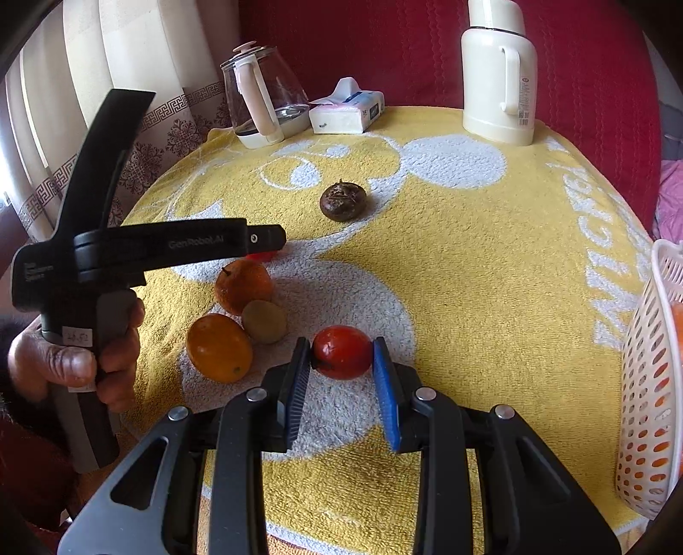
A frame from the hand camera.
**Question:** How far away from the viewer does pixel (176,378) sit (centimeters)?
**Answer:** 14.6

**Question:** Is pixel (514,292) set back farther from the camera than pixel (348,454)?
**Answer:** yes

**Question:** Is pixel (495,232) or pixel (360,385) the nearer one?
**Answer:** pixel (360,385)

